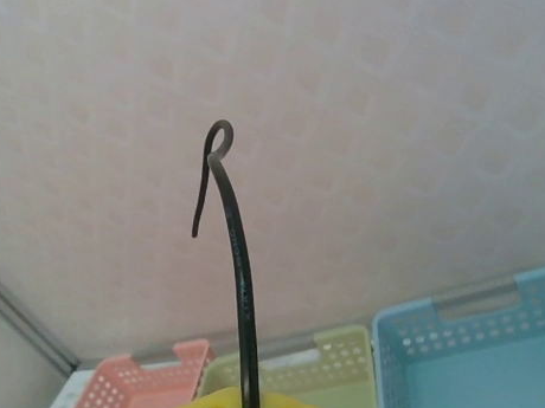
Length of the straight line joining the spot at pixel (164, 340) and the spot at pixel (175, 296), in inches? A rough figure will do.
5 inches.
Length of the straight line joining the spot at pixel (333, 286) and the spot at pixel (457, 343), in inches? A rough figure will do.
6 inches.
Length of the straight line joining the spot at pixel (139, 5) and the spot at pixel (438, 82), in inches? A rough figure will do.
11 inches.
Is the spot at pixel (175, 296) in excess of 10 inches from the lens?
Yes.
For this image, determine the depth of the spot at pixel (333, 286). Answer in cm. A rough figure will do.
60 centimeters.
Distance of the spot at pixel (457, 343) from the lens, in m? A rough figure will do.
0.50 meters.
